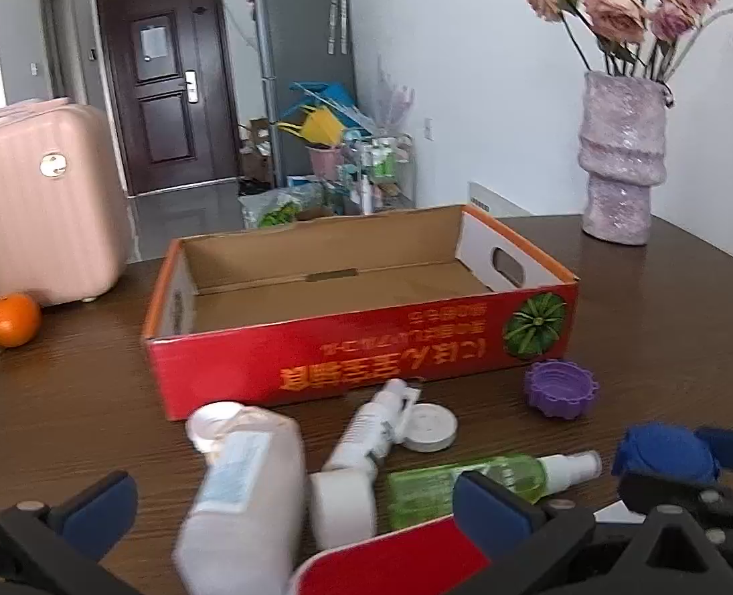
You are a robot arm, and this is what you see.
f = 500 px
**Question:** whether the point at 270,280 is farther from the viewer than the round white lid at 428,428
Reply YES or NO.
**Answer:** YES

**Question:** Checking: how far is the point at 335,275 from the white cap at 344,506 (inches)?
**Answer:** Looks like 14.4 in.

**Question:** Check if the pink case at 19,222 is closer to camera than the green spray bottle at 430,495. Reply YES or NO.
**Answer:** NO

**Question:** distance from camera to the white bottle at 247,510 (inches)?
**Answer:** About 7.5 in from the camera.

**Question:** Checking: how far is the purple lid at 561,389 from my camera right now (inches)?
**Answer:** Roughly 13.1 in.

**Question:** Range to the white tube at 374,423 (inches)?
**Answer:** That's 11.7 in.

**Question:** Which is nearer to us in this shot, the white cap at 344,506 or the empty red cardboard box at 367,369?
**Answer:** the white cap

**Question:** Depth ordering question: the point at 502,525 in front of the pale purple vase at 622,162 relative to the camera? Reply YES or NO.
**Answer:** YES

